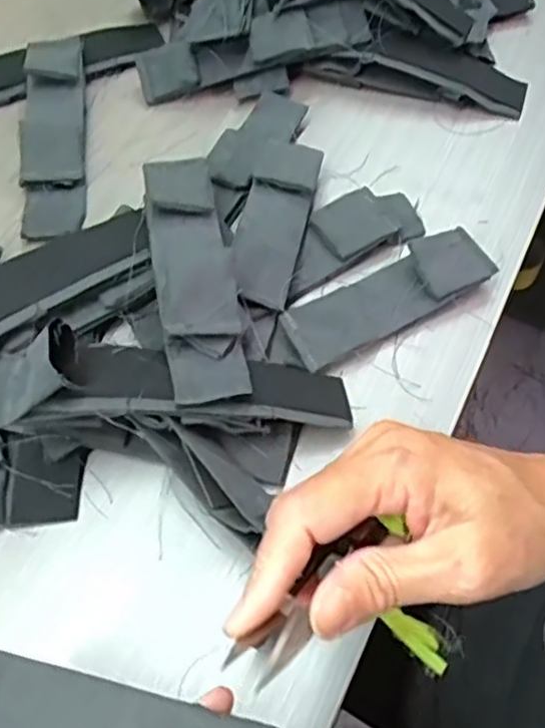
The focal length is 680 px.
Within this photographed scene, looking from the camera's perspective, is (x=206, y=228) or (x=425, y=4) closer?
(x=206, y=228)

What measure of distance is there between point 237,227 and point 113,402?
166 millimetres

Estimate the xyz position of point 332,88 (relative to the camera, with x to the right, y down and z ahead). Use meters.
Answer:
(0.052, -0.242, 0.582)

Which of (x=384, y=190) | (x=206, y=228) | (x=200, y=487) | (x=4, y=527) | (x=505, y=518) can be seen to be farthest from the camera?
(x=384, y=190)

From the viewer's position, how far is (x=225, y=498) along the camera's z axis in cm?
36.8

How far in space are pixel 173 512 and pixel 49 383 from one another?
11.1 centimetres

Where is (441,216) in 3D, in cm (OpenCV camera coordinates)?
(12.9, -11.3, 50.7)

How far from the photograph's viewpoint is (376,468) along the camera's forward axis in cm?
23.0

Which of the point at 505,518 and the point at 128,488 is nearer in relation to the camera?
the point at 505,518

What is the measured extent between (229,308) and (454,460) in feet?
0.696

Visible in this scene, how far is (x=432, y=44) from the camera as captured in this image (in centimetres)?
54.5

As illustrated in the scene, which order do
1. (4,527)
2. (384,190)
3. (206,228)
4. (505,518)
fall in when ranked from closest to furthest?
(505,518) → (4,527) → (206,228) → (384,190)

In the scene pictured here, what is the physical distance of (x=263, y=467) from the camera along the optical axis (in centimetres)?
41.5

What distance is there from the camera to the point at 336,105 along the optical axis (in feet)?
1.888

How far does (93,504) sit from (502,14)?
53.7 cm

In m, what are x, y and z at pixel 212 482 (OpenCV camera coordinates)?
(-0.031, 0.063, 0.373)

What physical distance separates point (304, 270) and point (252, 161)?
3.95 inches

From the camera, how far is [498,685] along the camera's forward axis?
1.372ft

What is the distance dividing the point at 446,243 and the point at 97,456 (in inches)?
10.84

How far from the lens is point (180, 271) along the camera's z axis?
409 millimetres

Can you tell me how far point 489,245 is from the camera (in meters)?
0.471

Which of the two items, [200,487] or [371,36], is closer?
[200,487]

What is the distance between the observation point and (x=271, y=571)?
0.226m
